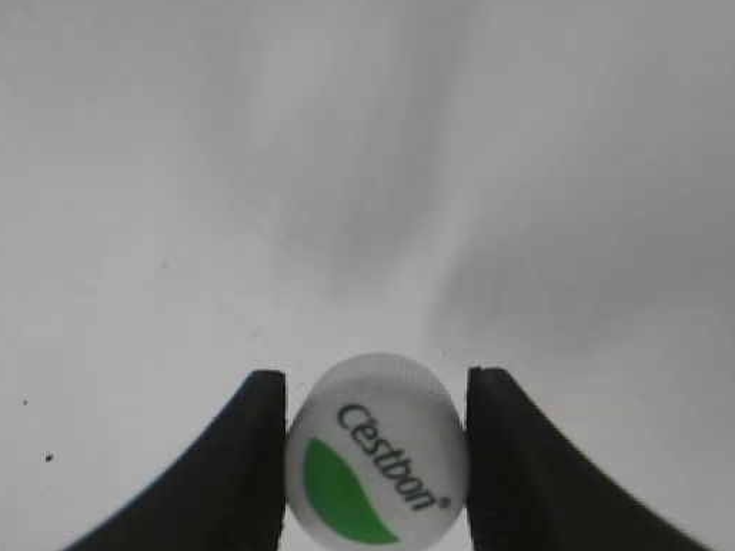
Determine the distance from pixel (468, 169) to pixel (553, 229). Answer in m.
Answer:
about 0.02 metres
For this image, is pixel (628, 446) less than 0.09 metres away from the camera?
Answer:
nope
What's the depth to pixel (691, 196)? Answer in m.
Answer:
about 0.14 metres
